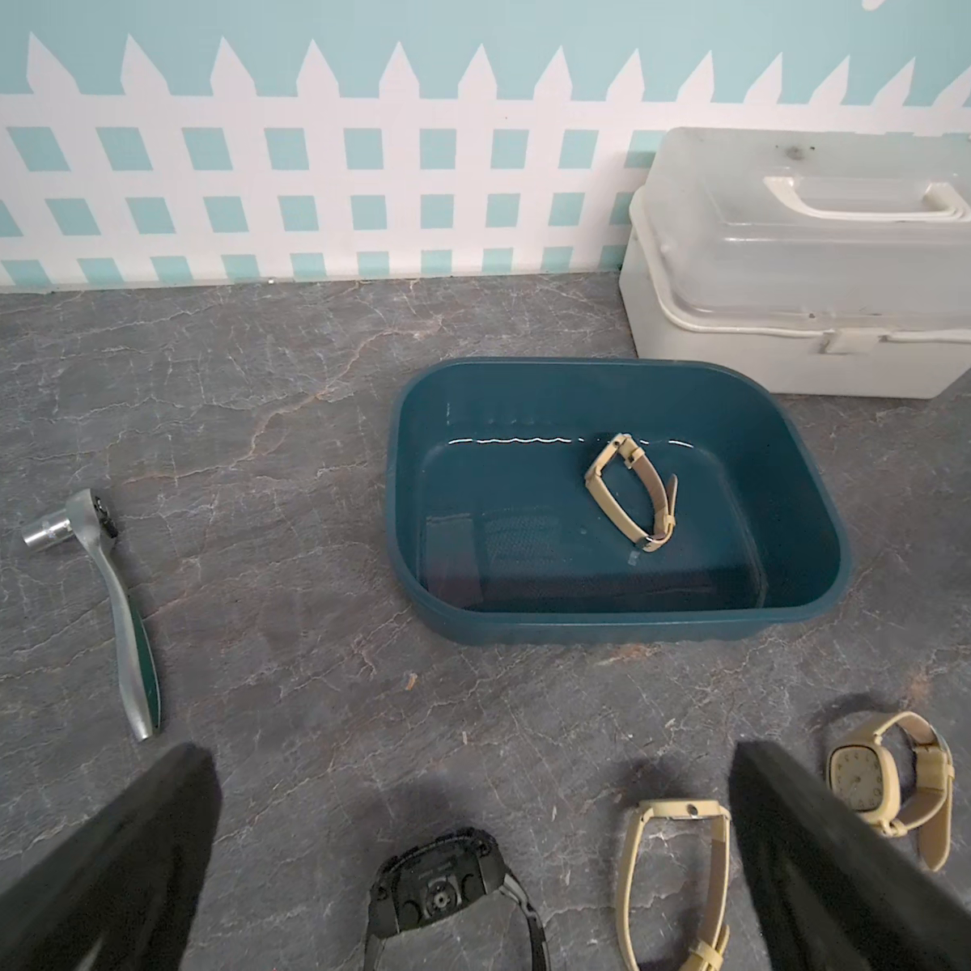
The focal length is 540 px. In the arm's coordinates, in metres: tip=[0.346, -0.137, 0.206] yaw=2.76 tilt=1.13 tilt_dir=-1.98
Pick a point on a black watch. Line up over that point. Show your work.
Black watch: pixel (450, 871)
Going straight down, the gripper lands at: (443, 858)
Error right in the image ≈ 0.003 m
Error up in the image ≈ -0.004 m
Image right, in the arm's axes = (cos(yaw), sin(yaw)) = (cos(2.76), sin(2.76)) = (-0.928, 0.372)
Image up, in the arm's axes = (-sin(yaw), cos(yaw)) = (-0.372, -0.928)
Move = error right × image right + error up × image up = 0.003 × (-0.928, 0.372) + (-0.004) × (-0.372, -0.928) = (-0.001, 0.005) m
Goal = tip + move = (0.346, -0.137) + (-0.001, 0.005) = (0.345, -0.132) m
Distance to move = √((-0.001)² + 0.005²) = 0.005 m
Lined up before the move (within 0.02 m)? 0.005 < 0.02, so yes
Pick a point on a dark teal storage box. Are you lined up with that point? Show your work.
Dark teal storage box: pixel (515, 564)
Going straight down, the gripper lands at: (443, 858)
Error right in the image ≈ 0.042 m
Error up in the image ≈ 0.145 m
Image right, in the arm's axes = (cos(yaw), sin(yaw)) = (cos(2.76), sin(2.76)) = (-0.928, 0.372)
Image up, in the arm's axes = (-sin(yaw), cos(yaw)) = (-0.372, -0.928)
Move = error right × image right + error up × image up = 0.042 × (-0.928, 0.372) + 0.145 × (-0.372, -0.928) = (-0.093, -0.119) m
Goal = tip + move = (0.346, -0.137) + (-0.093, -0.119) = (0.253, -0.256) m
Distance to move = √((-0.093)² + (-0.119)²) = 0.151 m
Lined up (within 0.02 m)? 0.151 ≥ 0.02, so no
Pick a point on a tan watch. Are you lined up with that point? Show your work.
Tan watch: pixel (865, 777)
Going straight down, the gripper lands at: (443, 858)
Error right in the image ≈ 0.209 m
Error up in the image ≈ 0.034 m
Image right, in the arm's axes = (cos(yaw), sin(yaw)) = (cos(2.76), sin(2.76)) = (-0.928, 0.372)
Image up, in the arm's axes = (-sin(yaw), cos(yaw)) = (-0.372, -0.928)
Move = error right × image right + error up × image up = 0.209 × (-0.928, 0.372) + 0.034 × (-0.372, -0.928) = (-0.207, 0.046) m
Goal = tip + move = (0.346, -0.137) + (-0.207, 0.046) = (0.139, -0.091) m
Distance to move = √((-0.207)² + 0.046²) = 0.212 m
Lined up (within 0.02 m)? 0.212 ≥ 0.02, so no
